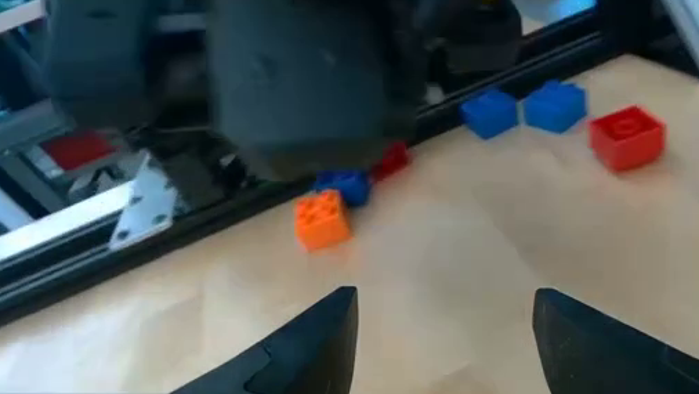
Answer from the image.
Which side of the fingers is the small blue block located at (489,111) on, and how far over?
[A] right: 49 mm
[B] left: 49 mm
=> A
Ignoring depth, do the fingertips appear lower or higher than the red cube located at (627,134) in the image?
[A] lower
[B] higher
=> A
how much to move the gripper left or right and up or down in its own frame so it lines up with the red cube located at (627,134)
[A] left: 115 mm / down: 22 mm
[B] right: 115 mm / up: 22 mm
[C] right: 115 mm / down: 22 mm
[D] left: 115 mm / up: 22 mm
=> B
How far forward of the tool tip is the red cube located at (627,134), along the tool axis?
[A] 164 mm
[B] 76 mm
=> A
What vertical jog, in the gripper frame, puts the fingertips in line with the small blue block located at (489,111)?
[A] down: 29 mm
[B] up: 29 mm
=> B
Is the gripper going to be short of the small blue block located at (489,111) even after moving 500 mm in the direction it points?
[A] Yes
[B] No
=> B
